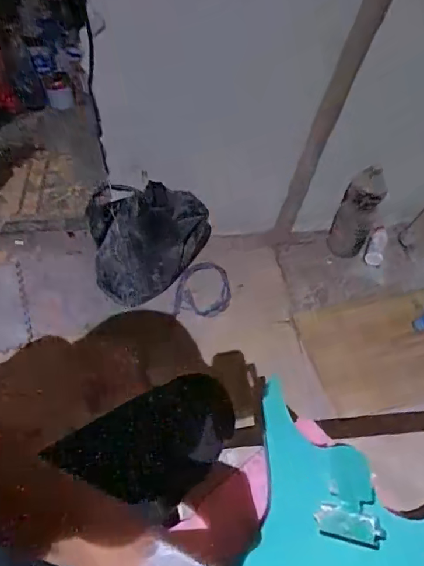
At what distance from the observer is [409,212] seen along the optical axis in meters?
1.440

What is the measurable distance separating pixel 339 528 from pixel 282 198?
0.930 m

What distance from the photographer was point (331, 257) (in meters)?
1.392

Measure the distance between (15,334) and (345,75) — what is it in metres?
1.036

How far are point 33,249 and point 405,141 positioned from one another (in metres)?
1.076

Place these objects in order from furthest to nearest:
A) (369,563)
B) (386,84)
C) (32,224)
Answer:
(32,224), (386,84), (369,563)

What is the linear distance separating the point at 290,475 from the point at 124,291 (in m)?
0.775

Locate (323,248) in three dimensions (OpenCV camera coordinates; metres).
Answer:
(0.340, -0.105, 1.414)

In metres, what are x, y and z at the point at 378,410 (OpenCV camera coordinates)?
(0.416, 0.319, 1.156)

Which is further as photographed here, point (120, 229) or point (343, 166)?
point (343, 166)

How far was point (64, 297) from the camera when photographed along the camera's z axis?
4.171ft

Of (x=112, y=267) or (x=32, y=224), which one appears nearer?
(x=112, y=267)

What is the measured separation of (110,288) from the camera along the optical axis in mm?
1261

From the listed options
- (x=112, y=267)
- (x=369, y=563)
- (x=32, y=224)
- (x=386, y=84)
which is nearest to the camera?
(x=369, y=563)

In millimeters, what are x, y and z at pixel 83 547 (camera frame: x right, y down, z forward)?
(-74, 153, 262)

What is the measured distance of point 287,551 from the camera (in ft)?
1.812

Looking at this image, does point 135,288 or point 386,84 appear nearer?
point 386,84

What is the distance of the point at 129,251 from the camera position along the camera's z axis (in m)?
1.201

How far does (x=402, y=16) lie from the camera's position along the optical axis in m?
0.910

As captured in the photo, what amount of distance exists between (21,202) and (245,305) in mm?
816

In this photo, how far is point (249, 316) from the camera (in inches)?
50.77

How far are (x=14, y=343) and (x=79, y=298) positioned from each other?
20.9 cm

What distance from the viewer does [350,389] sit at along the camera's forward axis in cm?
120.2
